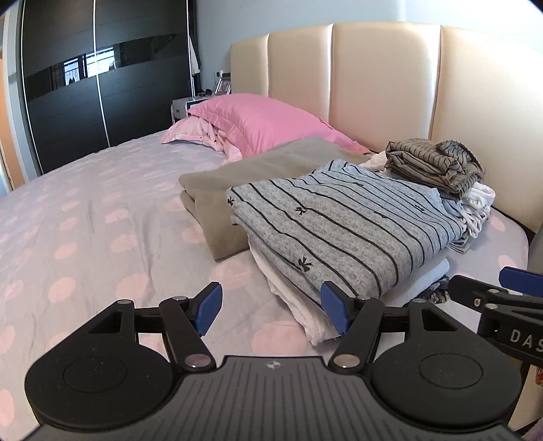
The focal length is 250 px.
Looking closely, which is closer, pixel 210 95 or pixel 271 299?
pixel 271 299

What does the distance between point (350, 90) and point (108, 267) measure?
3.196 feet

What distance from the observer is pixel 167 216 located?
0.563m

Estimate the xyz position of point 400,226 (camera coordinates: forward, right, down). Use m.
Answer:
(0.282, 0.155, -0.005)

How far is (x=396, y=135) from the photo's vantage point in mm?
786

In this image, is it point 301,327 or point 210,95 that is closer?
point 301,327

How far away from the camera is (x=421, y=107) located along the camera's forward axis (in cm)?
66.2

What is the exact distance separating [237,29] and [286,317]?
1951 millimetres

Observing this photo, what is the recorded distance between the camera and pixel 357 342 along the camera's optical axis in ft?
0.226

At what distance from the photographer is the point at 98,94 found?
1570 mm

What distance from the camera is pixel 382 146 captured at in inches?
33.64

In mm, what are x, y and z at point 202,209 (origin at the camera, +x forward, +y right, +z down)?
(471, -133, -40)

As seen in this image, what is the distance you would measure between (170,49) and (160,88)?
1.364 feet

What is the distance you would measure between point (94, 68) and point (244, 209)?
7.667ft

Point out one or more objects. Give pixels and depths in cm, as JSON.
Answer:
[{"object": "flat khaki folded cloth", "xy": [244, 166], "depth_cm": 58.3}, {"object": "cream padded headboard", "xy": [380, 81], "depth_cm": 73.3}]

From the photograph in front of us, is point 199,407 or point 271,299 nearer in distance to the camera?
point 199,407

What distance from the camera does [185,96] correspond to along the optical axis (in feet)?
6.638

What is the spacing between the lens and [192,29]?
5.793 ft
